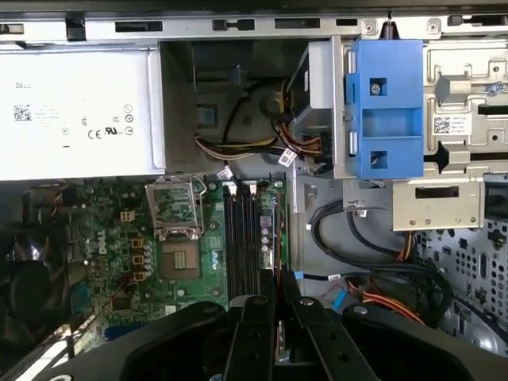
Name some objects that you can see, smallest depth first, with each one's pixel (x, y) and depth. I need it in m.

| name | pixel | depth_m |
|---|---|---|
| blue plastic drive bracket | [384, 94] | 0.188 |
| metal optical drive | [87, 111] | 0.192 |
| black cooling fan | [34, 284] | 0.248 |
| black cable | [483, 317] | 0.257 |
| black cable | [357, 235] | 0.333 |
| black cable | [398, 279] | 0.339 |
| black cable | [250, 89] | 0.341 |
| green motherboard | [153, 251] | 0.344 |
| black cable | [336, 207] | 0.350 |

